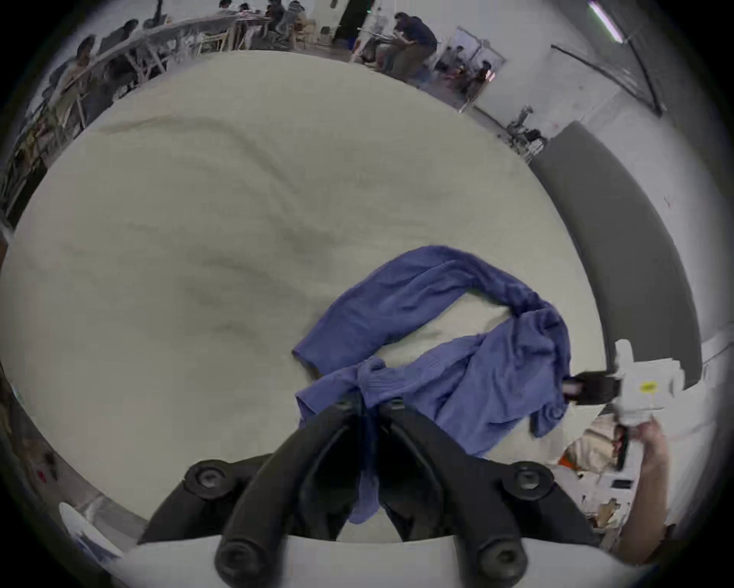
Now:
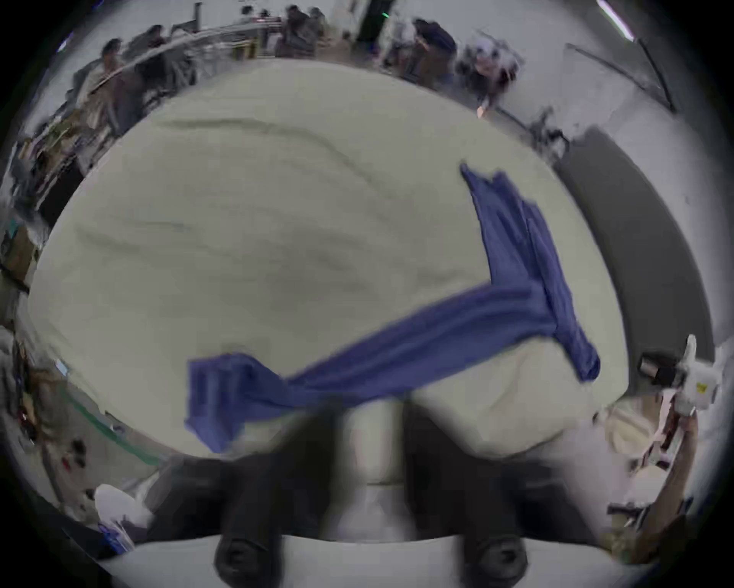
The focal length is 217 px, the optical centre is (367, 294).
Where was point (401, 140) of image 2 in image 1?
[346, 137]
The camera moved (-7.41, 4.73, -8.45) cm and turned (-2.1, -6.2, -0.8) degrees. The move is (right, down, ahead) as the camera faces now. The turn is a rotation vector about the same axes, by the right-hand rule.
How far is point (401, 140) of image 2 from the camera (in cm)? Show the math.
Match in image 1: (346, 137)
Lens distortion: too large to triangulate
Estimated depth ≈ 40.3 cm
